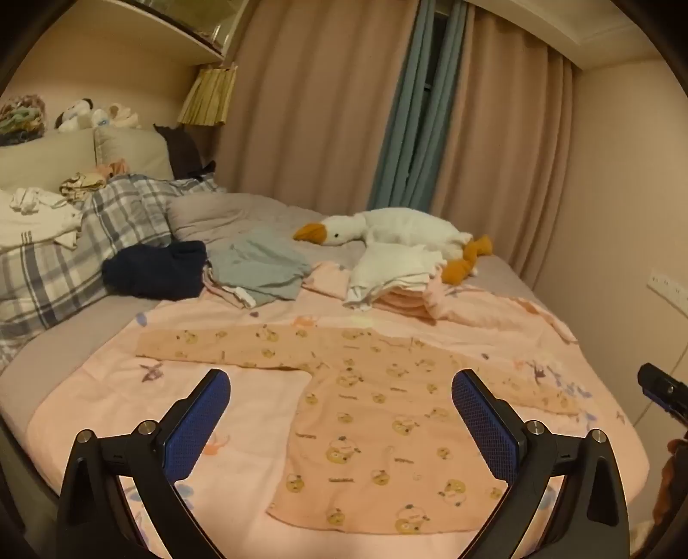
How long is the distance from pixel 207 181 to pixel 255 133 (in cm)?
44.3

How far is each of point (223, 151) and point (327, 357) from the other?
58.78 inches

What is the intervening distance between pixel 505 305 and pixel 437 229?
0.42 meters

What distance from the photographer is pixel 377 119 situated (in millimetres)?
1246

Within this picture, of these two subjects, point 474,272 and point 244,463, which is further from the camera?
point 474,272

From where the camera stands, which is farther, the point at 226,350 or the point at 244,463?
the point at 226,350

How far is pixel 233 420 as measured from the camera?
33.7 centimetres

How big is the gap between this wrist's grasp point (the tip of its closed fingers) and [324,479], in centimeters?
25.6

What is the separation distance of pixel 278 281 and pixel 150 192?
0.64 meters

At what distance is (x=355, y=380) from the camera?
476 mm

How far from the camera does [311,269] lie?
2.585ft

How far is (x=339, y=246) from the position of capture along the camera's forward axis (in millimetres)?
1057

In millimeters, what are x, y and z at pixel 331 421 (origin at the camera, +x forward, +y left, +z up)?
(379, 15, -197)

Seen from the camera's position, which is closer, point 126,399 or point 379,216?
point 126,399

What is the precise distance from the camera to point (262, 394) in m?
0.40

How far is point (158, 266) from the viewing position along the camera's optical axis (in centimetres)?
55.4

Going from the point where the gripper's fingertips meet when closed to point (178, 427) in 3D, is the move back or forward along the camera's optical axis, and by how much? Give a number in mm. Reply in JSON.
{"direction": "back", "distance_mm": 66}

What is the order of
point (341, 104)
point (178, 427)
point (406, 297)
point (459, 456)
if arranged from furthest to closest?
point (341, 104)
point (406, 297)
point (459, 456)
point (178, 427)

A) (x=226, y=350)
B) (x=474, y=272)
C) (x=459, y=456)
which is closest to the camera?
(x=459, y=456)

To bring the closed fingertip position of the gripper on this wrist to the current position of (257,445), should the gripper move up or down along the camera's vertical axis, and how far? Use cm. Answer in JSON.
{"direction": "down", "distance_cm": 17.3}

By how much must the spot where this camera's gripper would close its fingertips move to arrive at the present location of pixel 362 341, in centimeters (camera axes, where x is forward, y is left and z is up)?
(46.8, -4.7, -7.3)

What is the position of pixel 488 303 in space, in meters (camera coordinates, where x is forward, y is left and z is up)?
(0.808, -0.500, -0.032)

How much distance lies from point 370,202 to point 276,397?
4.278 feet

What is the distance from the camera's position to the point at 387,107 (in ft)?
3.95

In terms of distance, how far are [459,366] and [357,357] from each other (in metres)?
0.25

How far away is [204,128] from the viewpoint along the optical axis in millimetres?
1276

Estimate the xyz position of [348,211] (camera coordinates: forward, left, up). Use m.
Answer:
(1.503, -0.040, 0.485)
